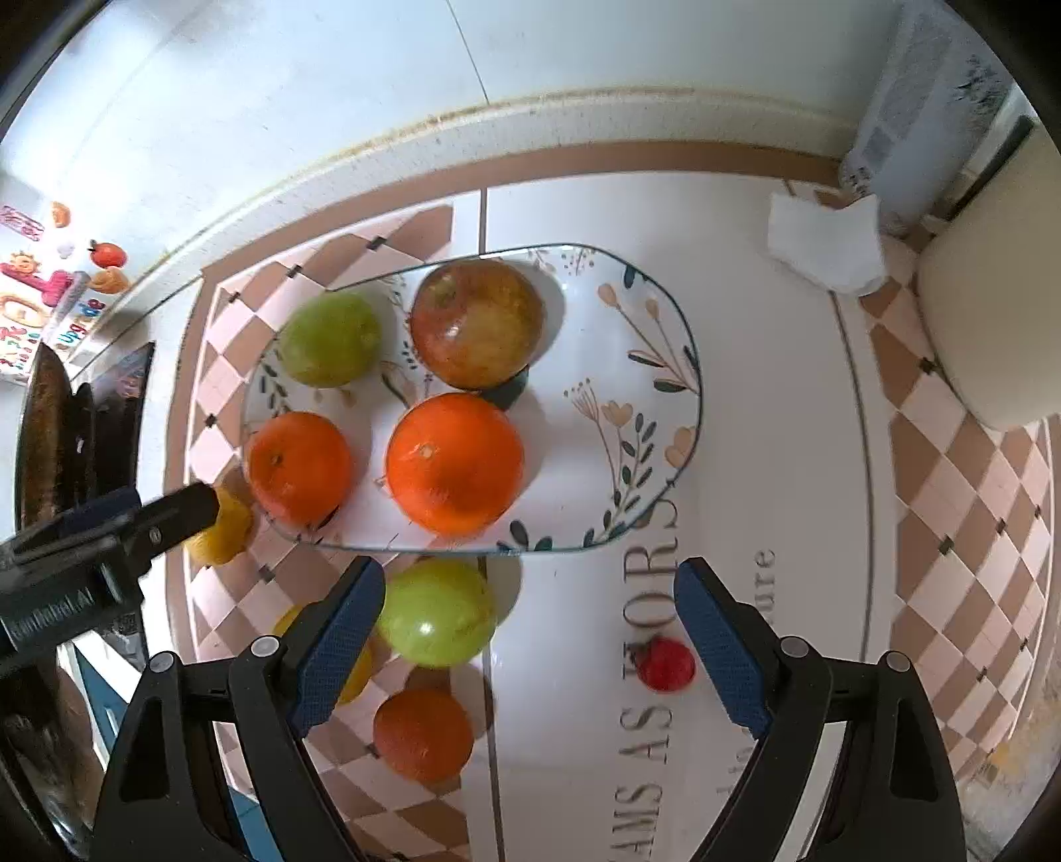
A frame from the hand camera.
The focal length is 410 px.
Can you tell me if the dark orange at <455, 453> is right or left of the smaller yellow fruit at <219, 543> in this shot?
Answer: right
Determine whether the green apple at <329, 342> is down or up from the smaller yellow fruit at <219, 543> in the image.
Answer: up
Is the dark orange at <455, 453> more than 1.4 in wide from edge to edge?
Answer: yes
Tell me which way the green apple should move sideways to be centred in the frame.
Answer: right
